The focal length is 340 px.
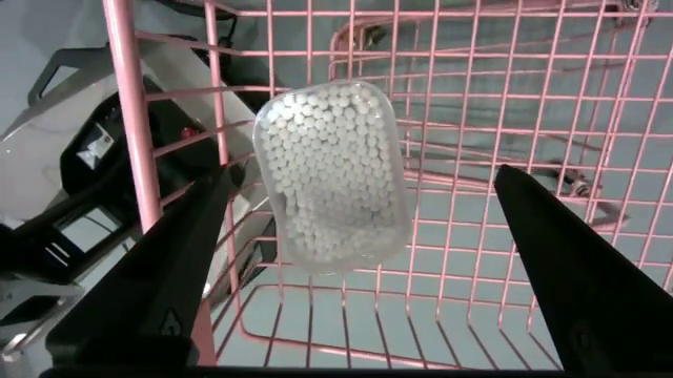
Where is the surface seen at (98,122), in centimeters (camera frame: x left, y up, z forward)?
(54.6, 15.7, 79.0)

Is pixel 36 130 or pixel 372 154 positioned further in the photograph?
pixel 36 130

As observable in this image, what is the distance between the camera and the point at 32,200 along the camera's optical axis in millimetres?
818

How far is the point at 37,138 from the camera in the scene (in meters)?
0.779

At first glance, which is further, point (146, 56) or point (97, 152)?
point (97, 152)

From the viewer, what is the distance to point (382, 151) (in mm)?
156

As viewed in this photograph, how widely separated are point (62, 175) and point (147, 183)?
84.9 centimetres

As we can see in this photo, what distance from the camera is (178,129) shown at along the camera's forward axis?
77.5 centimetres

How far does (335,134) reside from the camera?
15.4 centimetres

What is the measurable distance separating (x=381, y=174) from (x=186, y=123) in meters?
0.714

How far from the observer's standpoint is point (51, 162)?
0.794m

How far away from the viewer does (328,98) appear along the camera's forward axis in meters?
0.150

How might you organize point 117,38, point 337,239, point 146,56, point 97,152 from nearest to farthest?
point 117,38, point 337,239, point 146,56, point 97,152

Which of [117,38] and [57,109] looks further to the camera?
[57,109]

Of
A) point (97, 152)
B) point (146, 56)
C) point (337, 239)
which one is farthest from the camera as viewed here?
point (97, 152)

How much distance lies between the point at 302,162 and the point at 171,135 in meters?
0.714

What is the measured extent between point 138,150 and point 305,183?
72mm

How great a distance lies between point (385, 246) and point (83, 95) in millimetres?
802

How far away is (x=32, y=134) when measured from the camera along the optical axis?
778 mm

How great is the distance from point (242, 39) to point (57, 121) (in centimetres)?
44.7

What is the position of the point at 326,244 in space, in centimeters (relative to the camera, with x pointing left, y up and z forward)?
(0.4, -2.7, 17.1)

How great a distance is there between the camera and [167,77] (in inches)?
25.77

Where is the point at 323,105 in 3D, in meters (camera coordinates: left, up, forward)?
(0.005, 0.037, 0.151)
